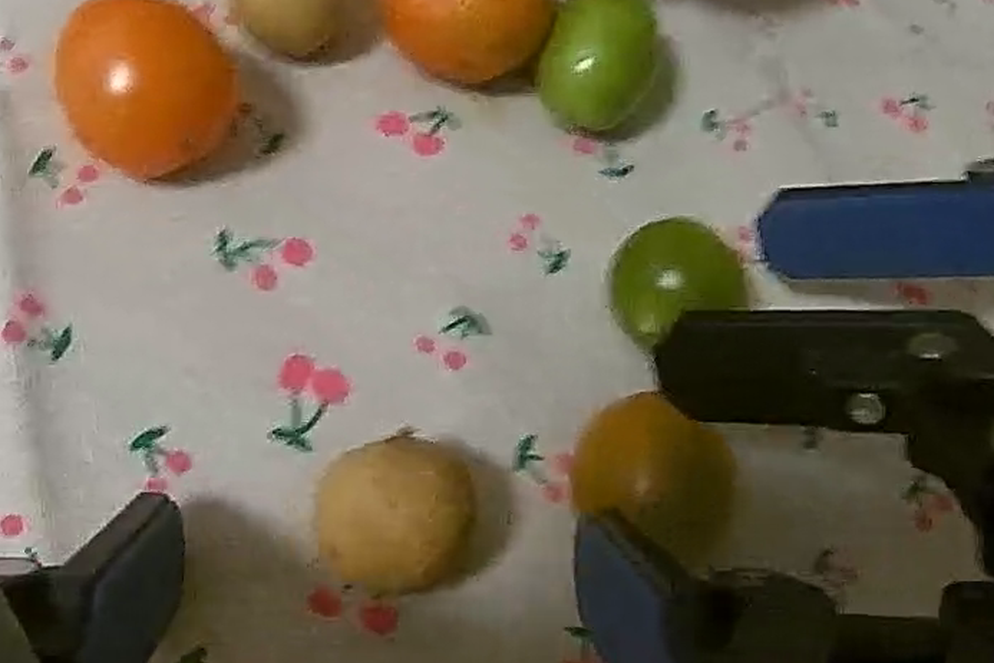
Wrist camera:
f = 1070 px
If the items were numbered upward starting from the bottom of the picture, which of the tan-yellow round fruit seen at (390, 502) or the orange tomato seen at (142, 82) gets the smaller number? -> the tan-yellow round fruit
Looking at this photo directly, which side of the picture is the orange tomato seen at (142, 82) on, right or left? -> left
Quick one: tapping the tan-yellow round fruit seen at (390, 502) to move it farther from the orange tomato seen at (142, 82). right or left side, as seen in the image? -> left
